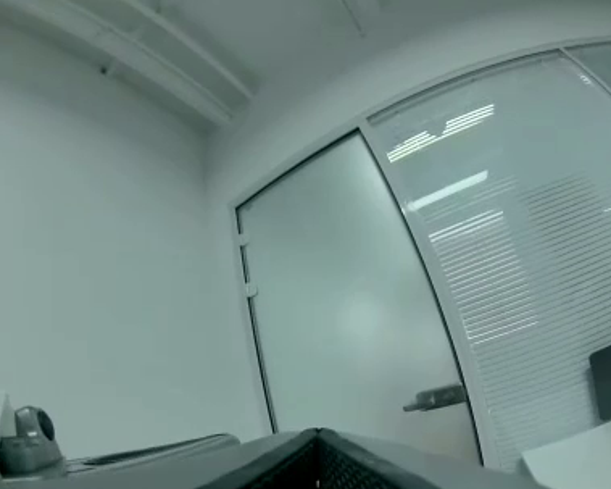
From where this photo was taken, how far away is point (355, 207), in centimeters?
=> About 118.4 cm.
How far away does the door at (355, 313) sit from the point where this was shot, in centimeters?
=> About 99.9 cm.
In terms of distance from the camera, by what margin does point (255, 196) exceed point (363, 167), in centimeters?
=> About 38.0 cm.
Range to point (232, 401), in centimeters?
=> About 114.6 cm.
What distance separates point (490, 113) from the camera, in centimeters?
=> About 97.3 cm.
Point (107, 371) is how far from the camera, in centimeters?
=> About 77.9 cm.
What distance separates point (324, 205) from the camera, in centimeters?
=> About 128.7 cm.
